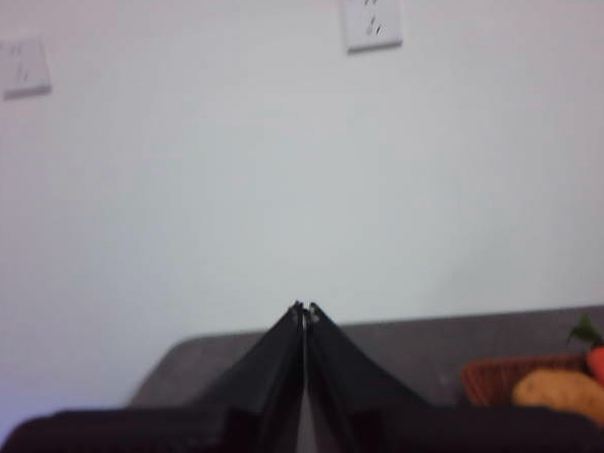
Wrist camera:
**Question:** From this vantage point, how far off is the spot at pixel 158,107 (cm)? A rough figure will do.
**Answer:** Approximately 73 cm

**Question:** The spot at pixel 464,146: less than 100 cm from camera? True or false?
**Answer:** True

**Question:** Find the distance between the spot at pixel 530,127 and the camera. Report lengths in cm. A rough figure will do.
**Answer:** Approximately 71 cm

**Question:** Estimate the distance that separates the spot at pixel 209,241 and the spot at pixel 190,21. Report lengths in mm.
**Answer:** Approximately 343 mm

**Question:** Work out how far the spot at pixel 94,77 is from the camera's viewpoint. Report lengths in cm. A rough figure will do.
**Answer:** Approximately 73 cm

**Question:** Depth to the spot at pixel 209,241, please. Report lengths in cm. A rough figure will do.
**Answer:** Approximately 78 cm

